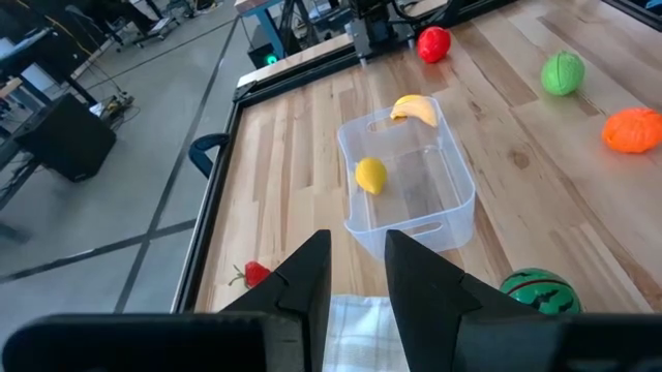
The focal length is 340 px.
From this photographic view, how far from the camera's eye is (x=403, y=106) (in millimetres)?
542

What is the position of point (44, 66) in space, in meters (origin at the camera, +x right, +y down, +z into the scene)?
(-3.216, -1.368, 3.692)

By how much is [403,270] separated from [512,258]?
32.4cm

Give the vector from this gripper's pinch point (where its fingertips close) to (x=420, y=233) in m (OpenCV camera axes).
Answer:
(0.090, 0.031, 0.276)

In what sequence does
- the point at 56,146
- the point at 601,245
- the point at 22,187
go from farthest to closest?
the point at 22,187
the point at 56,146
the point at 601,245

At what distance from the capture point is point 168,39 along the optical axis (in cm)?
558.9

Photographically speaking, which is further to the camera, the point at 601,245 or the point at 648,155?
the point at 648,155

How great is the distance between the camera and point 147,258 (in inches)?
83.90

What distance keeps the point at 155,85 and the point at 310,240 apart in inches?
205.19

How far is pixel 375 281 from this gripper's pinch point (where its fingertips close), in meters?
0.308

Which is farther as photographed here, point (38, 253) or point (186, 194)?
point (38, 253)

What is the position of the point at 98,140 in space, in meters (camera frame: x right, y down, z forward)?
(-2.485, -0.522, 3.509)

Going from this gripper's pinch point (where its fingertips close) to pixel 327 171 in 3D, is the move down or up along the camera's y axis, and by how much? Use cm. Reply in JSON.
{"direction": "up", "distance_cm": 5.0}

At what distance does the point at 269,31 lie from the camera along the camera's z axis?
5.806ft

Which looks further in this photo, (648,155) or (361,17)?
(361,17)

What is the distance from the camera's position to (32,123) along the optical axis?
10.303 feet

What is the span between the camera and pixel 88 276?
227.2cm

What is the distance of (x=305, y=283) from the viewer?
0.069 metres

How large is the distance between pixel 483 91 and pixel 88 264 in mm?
2803

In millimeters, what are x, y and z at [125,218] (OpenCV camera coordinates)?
(-1612, 227, 2577)

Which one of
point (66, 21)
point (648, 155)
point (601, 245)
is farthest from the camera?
point (66, 21)

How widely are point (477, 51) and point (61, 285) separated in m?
2.925

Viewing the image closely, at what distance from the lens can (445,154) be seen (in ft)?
1.585

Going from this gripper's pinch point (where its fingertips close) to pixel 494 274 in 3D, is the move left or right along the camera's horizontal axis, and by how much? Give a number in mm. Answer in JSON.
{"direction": "right", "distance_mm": 160}

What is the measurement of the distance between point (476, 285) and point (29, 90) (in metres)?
4.822

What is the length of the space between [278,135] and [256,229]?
23.6 centimetres

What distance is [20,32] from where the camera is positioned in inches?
148.78
